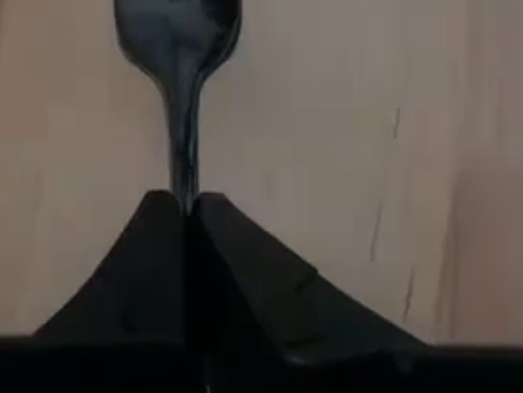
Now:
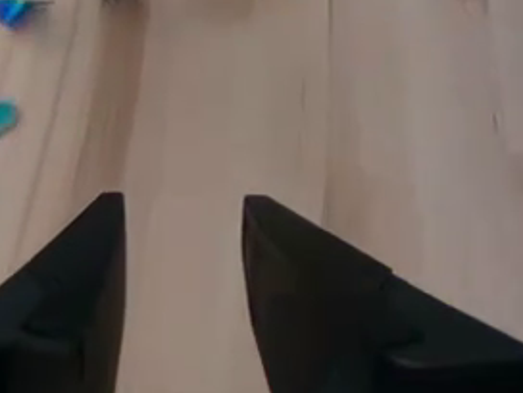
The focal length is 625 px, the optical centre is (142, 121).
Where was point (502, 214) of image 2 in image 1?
out of view
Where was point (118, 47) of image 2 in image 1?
out of view
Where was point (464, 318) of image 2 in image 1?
on the gripper
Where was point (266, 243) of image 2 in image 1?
on the gripper
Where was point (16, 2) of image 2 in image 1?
out of view
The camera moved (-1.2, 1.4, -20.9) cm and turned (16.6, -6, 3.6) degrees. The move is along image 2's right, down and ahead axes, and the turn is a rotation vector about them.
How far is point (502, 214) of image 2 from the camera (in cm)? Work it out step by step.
Same point in image 1: out of view, so can't triangulate
Estimated depth: about 30.7 cm
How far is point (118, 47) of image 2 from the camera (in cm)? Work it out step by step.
Same point in image 1: out of view, so can't triangulate
Estimated depth: about 39.8 cm
